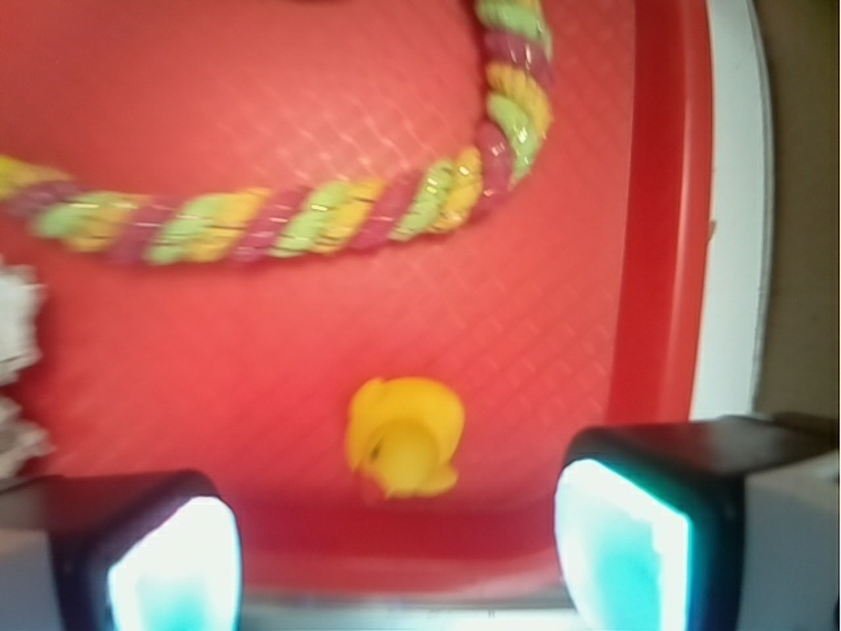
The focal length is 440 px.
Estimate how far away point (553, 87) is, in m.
0.126
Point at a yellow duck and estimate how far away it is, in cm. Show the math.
Position in the image: (408, 420)
Edge pixels: (397, 497), (411, 377)
Size in the image = √((411 - 397)² + (497 - 377)²) = 121 px
True size ≈ 3.2 cm
Distance = focal length · true size / size in the image = 440 · 3.2 / 121 = 11.6 cm
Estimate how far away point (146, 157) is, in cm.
11.7
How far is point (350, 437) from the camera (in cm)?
12.0
